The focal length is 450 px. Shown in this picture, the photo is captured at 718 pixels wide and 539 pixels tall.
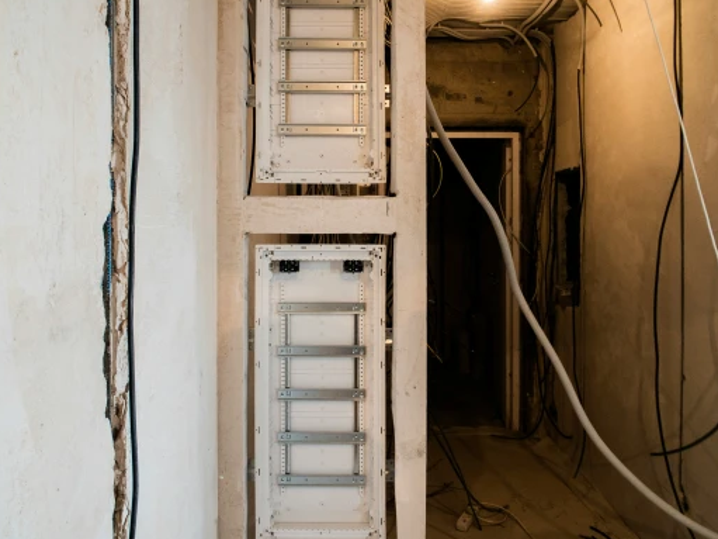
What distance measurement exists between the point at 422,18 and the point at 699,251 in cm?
157

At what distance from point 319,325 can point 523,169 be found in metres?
2.91

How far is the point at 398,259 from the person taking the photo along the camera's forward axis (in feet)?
5.36

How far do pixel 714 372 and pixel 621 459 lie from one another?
3.21ft

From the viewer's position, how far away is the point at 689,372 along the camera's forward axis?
6.83 ft

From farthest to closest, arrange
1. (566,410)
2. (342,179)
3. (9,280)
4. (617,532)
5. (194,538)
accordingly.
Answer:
1. (566,410)
2. (617,532)
3. (342,179)
4. (194,538)
5. (9,280)

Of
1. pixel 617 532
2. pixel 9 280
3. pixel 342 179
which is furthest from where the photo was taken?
pixel 617 532

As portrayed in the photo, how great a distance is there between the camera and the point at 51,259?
69 centimetres

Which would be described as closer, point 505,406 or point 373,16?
point 373,16

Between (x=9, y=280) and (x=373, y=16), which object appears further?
(x=373, y=16)

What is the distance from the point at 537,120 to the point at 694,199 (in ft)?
6.52

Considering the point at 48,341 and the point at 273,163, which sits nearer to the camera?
the point at 48,341

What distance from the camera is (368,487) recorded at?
1.74 m

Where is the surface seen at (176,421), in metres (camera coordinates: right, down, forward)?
(-0.48, 0.39, 1.22)

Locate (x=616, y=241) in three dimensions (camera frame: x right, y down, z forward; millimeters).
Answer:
(1568, -185, 2748)

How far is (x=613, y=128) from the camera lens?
2.71 m

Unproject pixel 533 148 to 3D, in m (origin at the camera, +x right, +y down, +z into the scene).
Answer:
(1.50, -1.06, 3.80)

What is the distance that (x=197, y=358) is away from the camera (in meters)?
1.39

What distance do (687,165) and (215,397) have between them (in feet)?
7.38

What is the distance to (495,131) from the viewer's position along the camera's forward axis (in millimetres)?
3853

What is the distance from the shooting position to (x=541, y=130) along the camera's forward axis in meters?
3.70

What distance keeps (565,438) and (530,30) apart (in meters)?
3.20

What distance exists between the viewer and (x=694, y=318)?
2.03m
